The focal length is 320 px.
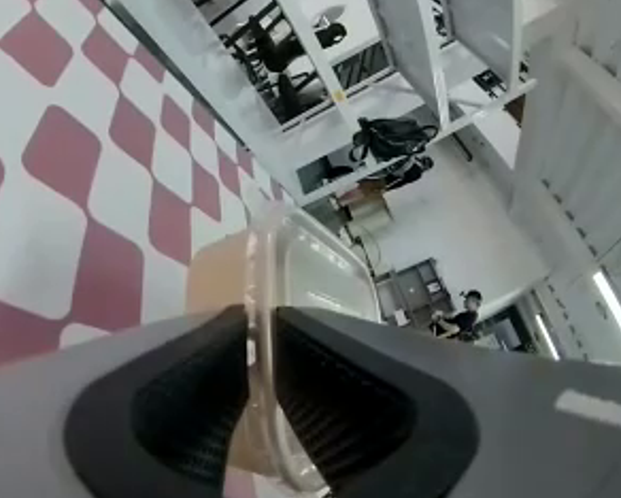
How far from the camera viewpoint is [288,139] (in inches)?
82.97

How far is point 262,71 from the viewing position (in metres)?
3.11

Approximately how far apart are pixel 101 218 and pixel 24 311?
0.11 meters

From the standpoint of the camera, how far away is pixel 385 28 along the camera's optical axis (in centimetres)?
157.7

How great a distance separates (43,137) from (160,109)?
0.744 ft

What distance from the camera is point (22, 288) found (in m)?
0.17

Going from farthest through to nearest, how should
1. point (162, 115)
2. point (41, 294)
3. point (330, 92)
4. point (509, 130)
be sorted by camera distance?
point (509, 130), point (330, 92), point (162, 115), point (41, 294)

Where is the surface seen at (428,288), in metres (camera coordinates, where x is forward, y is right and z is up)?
(5.401, 1.930, -0.688)

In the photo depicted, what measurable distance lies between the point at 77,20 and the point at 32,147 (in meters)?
0.22

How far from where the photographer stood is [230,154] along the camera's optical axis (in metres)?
0.59

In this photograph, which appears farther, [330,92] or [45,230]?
[330,92]

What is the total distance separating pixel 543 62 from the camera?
2.23 meters

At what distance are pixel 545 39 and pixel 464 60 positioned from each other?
101.9cm

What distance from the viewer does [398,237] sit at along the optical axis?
5.69m

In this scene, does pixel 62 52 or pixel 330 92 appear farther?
pixel 330 92

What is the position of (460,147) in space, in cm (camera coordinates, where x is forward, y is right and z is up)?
(550.7, 278.3, 170.6)

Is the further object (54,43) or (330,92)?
(330,92)

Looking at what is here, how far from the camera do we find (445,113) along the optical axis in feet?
4.98

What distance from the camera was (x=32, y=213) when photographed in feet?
0.60

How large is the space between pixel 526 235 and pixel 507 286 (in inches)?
34.59

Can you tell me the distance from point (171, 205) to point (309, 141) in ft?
6.24

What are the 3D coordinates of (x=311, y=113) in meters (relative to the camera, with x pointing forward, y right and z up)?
(2.037, 0.024, 0.902)

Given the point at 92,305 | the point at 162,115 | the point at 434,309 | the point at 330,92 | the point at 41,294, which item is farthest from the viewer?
the point at 434,309
